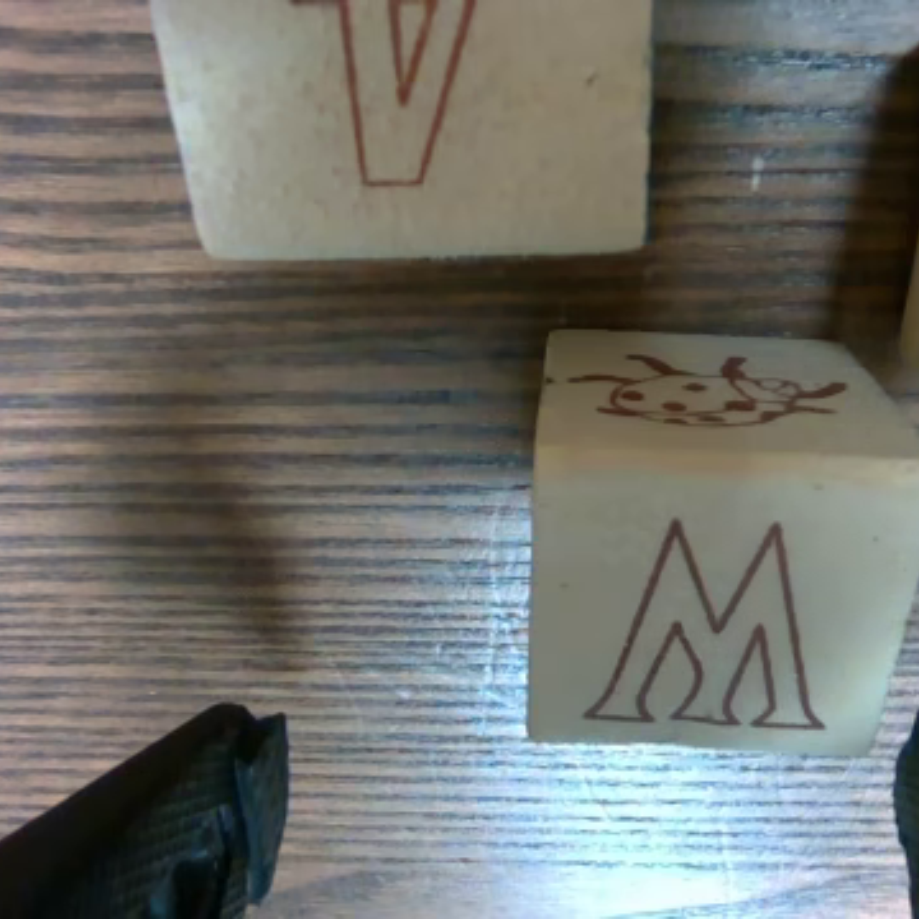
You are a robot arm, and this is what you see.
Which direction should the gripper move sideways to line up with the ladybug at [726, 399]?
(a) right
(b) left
(a) right
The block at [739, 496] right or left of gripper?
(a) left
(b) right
(b) right
